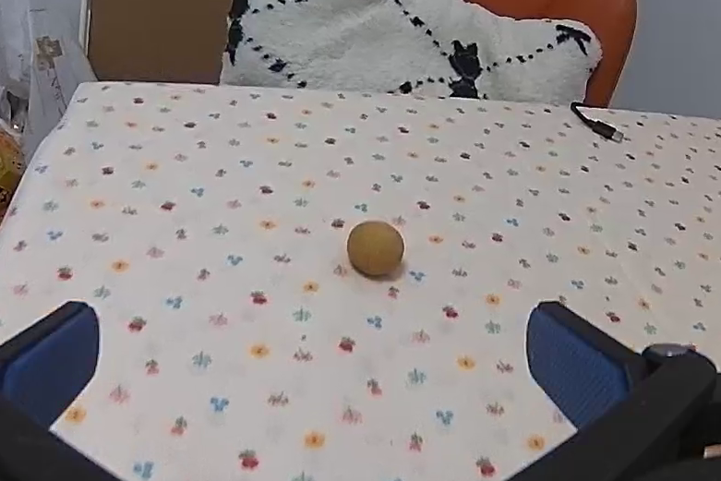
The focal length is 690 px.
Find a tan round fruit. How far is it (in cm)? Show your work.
Location: (377, 247)
Edge pixels: (347, 249), (403, 249)
Size in the image = 403 - 347 = 56 px
Actual size ≈ 2.7 cm
Depth = focal length × actual size / size in the image = 690 × 2.7 / 56 = 33.3 cm
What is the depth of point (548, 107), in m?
0.53
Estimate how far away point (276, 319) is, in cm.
29.3
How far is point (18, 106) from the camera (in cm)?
146.0
